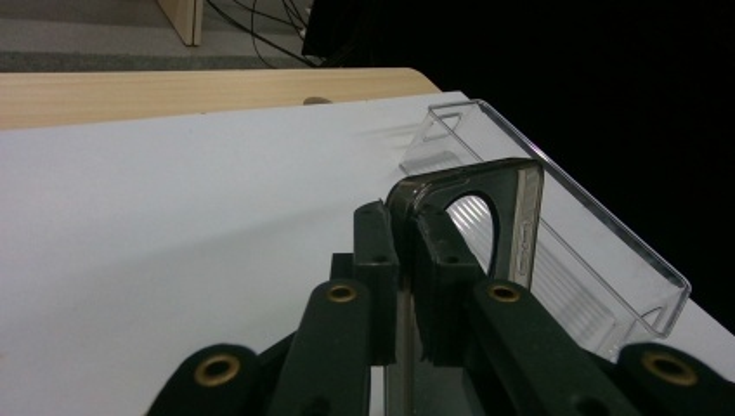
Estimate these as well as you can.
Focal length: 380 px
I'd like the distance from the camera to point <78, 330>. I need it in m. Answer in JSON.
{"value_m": 0.199}

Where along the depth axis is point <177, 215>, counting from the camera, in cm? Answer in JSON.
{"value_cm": 26.6}

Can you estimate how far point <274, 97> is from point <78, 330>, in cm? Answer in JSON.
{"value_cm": 30.8}

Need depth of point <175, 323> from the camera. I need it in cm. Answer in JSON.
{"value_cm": 22.0}

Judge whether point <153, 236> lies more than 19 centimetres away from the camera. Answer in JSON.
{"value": true}

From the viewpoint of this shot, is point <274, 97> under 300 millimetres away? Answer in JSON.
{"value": false}

